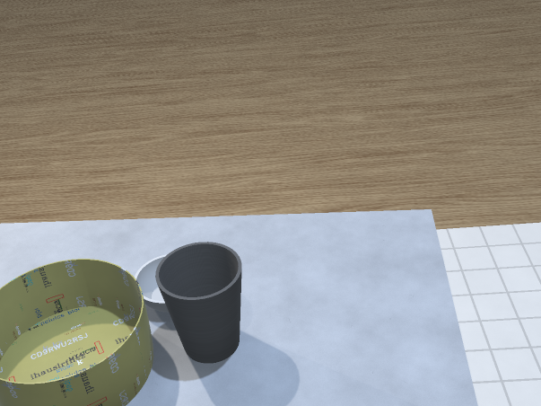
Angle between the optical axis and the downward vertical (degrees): 54
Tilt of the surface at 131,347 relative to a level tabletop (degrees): 90
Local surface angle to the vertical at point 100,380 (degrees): 1
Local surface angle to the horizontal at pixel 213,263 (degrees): 83
